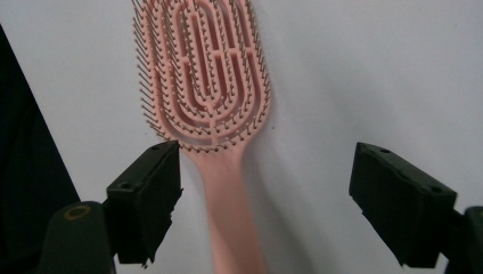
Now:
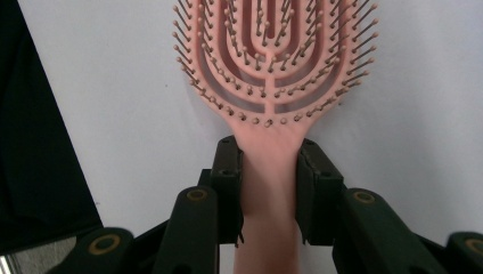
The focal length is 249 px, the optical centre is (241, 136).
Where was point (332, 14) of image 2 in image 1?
[248, 73]
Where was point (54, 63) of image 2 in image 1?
[57, 133]
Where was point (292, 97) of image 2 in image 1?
[228, 130]
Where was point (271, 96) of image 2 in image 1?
[214, 132]
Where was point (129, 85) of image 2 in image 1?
[116, 140]
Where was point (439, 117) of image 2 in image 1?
[340, 128]
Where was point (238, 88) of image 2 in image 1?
[192, 132]
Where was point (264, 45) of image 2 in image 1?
[204, 100]
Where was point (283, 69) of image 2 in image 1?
[219, 113]
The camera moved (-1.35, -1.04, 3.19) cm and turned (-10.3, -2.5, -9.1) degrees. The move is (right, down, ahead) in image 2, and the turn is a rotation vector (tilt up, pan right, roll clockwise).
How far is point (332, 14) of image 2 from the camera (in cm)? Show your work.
In image 1: (248, 73)
Lens distortion: small
Corrected for the turn = (248, 73) rotated by (10.3, 2.5, 9.1) degrees = (274, 25)
Shift in x = 274 − 332 = -58 px
Pixels from centre = 274 − 241 = 33 px
Depth = (focal length × move right − pixels from centre × move ahead) / shift = (249 × (-1.35) − 33 × 3.19) / (-58) = (-336.15 − 105.27) / (-58) = -441.42 / (-58) = 7.6 cm
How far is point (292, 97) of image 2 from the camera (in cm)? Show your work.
In image 1: (228, 130)
Lens distortion: small
Corrected for the turn = (228, 130) rotated by (10.3, 2.5, 9.1) degrees = (243, 84)
Shift in x = 243 − 292 = -49 px
Pixels from centre = 243 − 241 = 2 px
Depth = (focal length × move right − pixels from centre × move ahead) / shift = (249 × (-1.35) − 2 × 3.19) / (-49) = (-336.15 − 6.38) / (-49) = -342.53 / (-49) = 7.0 cm
